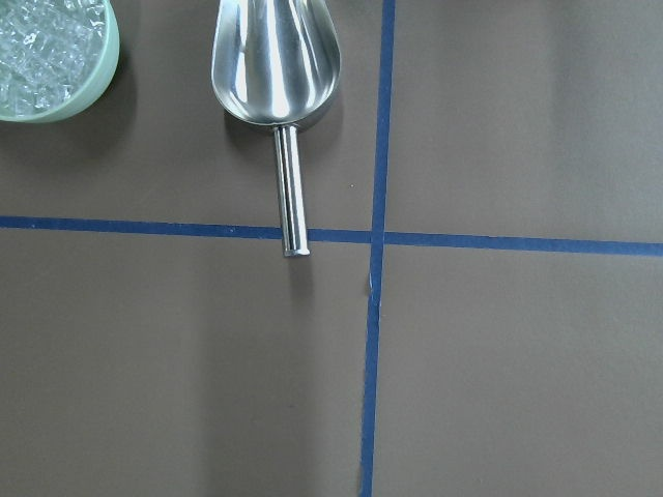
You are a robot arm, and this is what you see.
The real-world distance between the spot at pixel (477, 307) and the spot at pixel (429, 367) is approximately 6.1 cm.
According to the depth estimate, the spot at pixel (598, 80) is 37.8 cm from the camera.
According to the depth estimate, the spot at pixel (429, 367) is 37.9 cm from the camera.
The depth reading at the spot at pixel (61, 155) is 40.1 cm.
